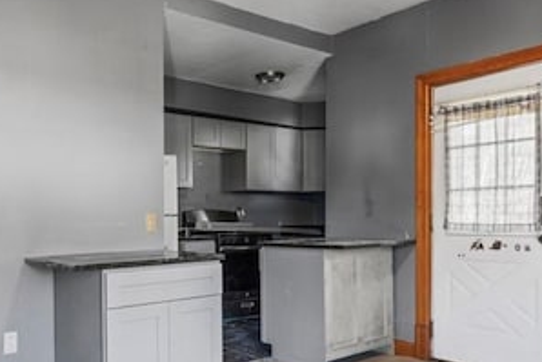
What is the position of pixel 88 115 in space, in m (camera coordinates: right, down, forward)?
(-1.07, -0.38, 3.02)

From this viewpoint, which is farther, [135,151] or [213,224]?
[213,224]

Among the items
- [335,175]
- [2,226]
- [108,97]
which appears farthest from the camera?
[335,175]

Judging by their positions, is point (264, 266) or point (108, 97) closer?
point (108, 97)

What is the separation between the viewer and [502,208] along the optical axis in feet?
12.5

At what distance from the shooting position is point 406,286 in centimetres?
422

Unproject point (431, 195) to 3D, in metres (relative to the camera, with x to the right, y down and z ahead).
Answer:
(1.12, 0.13, 4.18)

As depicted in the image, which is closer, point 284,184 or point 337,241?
point 337,241

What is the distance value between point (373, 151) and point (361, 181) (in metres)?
0.25

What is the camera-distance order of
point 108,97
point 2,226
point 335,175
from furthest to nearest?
point 335,175 > point 108,97 > point 2,226

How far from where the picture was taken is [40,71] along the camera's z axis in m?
2.82

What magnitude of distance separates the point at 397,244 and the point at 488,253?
59 centimetres

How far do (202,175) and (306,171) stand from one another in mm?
1361

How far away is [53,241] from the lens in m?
2.80

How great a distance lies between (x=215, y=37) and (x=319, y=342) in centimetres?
237

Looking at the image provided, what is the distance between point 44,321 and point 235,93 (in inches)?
152

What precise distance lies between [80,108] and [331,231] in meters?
2.50

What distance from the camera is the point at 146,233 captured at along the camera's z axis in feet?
10.7

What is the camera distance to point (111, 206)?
3093 millimetres

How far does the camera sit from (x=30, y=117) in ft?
9.00

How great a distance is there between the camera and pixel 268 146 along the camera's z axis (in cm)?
630

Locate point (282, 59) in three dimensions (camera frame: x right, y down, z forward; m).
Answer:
(0.06, -1.05, 4.90)

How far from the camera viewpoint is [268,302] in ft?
13.0
